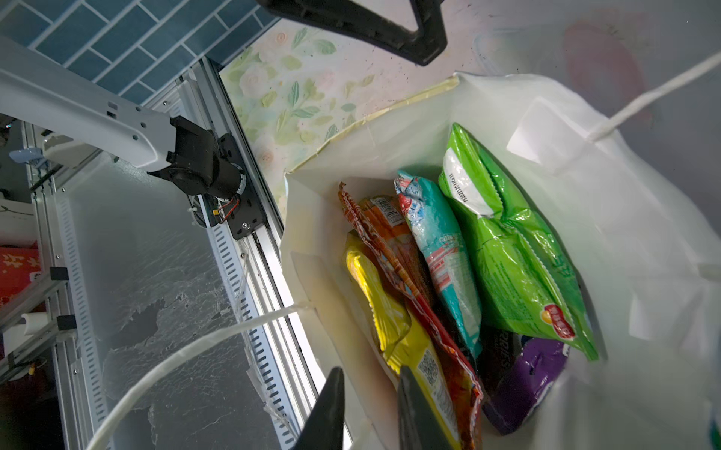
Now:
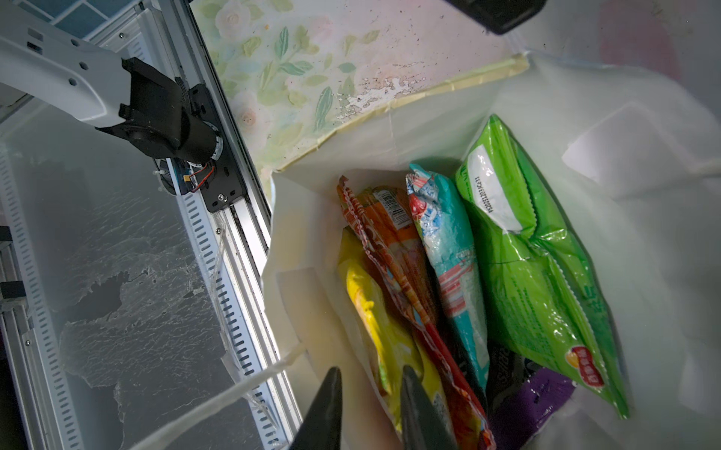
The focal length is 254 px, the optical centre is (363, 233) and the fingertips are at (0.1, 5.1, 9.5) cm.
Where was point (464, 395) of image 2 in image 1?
[452, 353]
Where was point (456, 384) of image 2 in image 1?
[444, 343]
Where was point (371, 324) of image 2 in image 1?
[367, 292]
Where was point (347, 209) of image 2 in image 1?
[347, 209]
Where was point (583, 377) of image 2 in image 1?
[557, 332]
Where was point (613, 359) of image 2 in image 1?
[581, 313]
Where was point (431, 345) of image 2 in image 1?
[420, 310]
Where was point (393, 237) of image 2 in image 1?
[389, 234]
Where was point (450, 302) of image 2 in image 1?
[437, 278]
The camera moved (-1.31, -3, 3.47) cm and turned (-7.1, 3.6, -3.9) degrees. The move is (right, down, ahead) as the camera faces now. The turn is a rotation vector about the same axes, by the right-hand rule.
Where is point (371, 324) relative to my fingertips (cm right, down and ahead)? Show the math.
In image 1: (367, 292)
Lens distortion: small
Without the rotation = (367, 292) rotated by (7.1, -3.6, 3.9) degrees = (348, 259)
Shift in y = 259 - 324 = -65 px
Pixels from centre = 259 - 233 = 26 px
Depth = (focal length * move down - pixels from centre * move ahead) / shift = (254 * (-3) - 26 * 3.47) / (-65) = (-762 - 90.22) / (-65) = -852.22 / (-65) = 13.1 cm
Right of the camera ~ 0.4 cm
Down from the camera ~ 4.4 cm
Offset = (right, down, depth) - fingertips = (0.4, 4.4, 13.1) - (0.1, 5.1, 9.5) = (0.3, -0.7, 3.6) cm
Between the fingers? no
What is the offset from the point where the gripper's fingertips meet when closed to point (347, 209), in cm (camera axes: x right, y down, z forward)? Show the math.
In image 1: (347, 209)
Lens distortion: small
Without the rotation = (347, 209) rotated by (7.1, -3.6, 3.9) degrees = (333, 175)
Shift in y = 175 - 209 = -34 px
Pixels from centre = 175 - 233 = -58 px
Depth = (focal length * move down - pixels from centre * move ahead) / shift = (254 * (-3) - (-58) * 3.47) / (-34) = (-762 - (-201.26)) / (-34) = -560.74 / (-34) = 16.5 cm
Right of the camera = (x - centre x) * depth / focal length = (347 - 363) * 16.5 / 254 = -1.0 cm
Down from the camera = (y - centre y) * depth / focal length = (209 - 233) * 16.5 / 254 = -1.6 cm
Offset = (right, down, depth) - fingertips = (-1.0, -1.6, 16.5) - (0.1, 5.1, 9.5) = (-1.1, -6.7, 7.0) cm
Between the fingers? no
